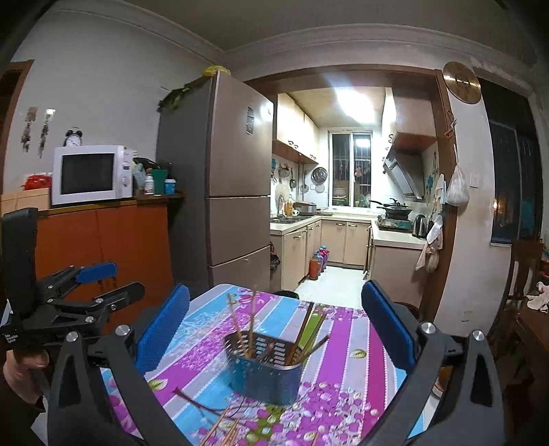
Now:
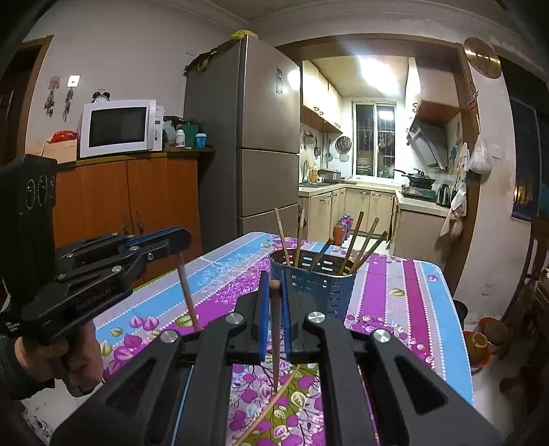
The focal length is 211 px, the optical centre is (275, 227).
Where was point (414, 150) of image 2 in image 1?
[391, 178]
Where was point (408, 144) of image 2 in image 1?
[385, 173]
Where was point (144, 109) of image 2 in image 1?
[112, 155]
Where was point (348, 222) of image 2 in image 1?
[324, 255]
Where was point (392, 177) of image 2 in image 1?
[368, 206]
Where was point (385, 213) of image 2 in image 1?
[361, 244]
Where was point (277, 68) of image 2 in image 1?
[249, 107]
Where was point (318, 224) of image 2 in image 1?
[292, 261]
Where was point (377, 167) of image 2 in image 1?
[354, 197]
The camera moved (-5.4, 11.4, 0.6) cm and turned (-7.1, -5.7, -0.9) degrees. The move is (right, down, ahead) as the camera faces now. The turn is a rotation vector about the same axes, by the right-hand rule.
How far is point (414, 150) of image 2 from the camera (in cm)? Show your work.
Match in image 1: (391, 178)
Lens distortion: too large to triangulate
Depth by eye ≈ 264.8 cm
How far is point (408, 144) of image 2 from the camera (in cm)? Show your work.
Match in image 1: (385, 173)
Lens distortion: too large to triangulate
Depth by eye ≈ 271.6 cm
